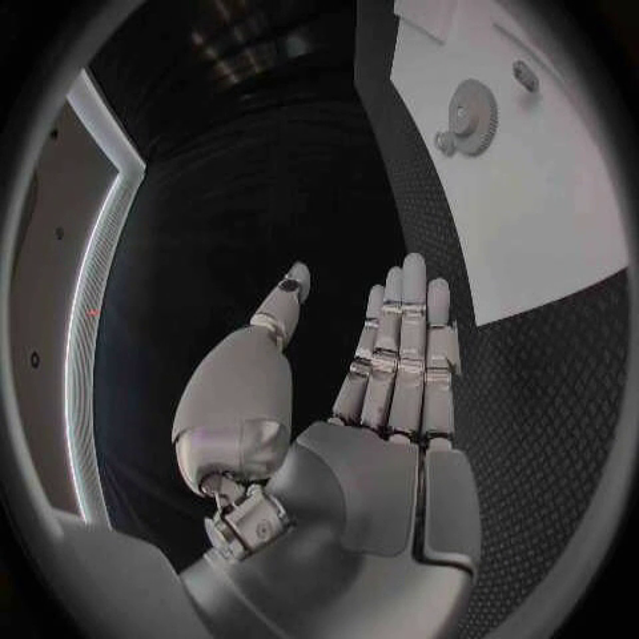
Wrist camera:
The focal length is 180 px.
### Quick one: depth of the spot at pixel 213,161? Report lengths in cm. Round it. Leave out the unit.
75

### How far does the spot at pixel 471,446 lie from the point of view of this shot? Report lengths in cm. Round it. Leave out the unit.
14

### Which is closer: the spot at pixel 212,149, the spot at pixel 416,157?
spot at pixel 416,157

### Is the spot at pixel 220,171 in excess of 42 cm from the lens?
Yes

### Range to the spot at pixel 211,156? Report lengths in cm. Round it. Leave out the unit.
76

### how far away is the spot at pixel 471,441 from the camera in this shot
Report lengths in cm. Round it. Leave out the unit.
14

